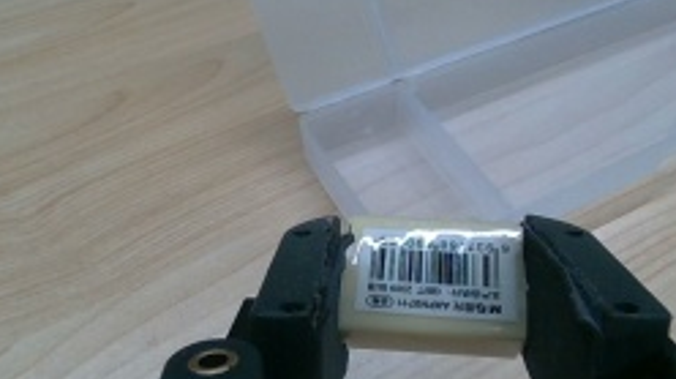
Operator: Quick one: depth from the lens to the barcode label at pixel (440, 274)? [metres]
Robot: 0.092 metres
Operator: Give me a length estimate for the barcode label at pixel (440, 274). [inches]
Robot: 1.0 inches
